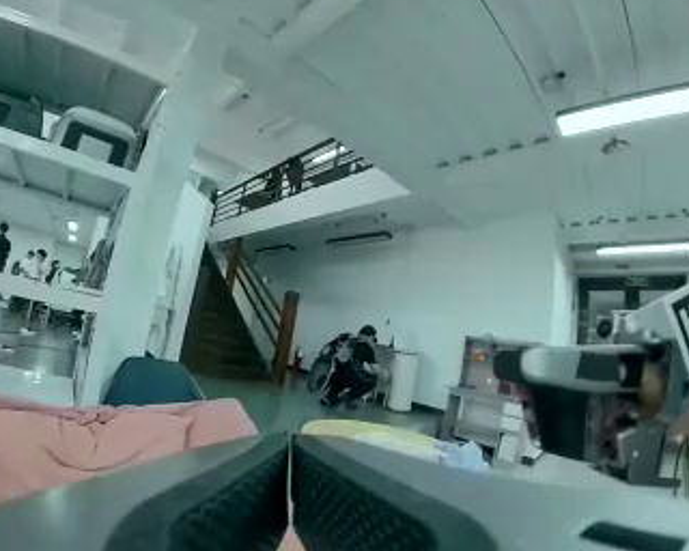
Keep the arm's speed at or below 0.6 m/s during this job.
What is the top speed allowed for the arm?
The arm may move at up to 0.6 m/s.
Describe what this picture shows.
It shows a large, pale indoor workspace seen past a gripper, with a person crouching near a staircase, a railed upper level, shelves on the left and pink cloth in the foreground.
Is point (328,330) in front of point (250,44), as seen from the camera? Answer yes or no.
no
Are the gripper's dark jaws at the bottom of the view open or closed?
The jaws are closed, with their tips together.
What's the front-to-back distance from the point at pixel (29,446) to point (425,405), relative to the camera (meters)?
around 3.83 m
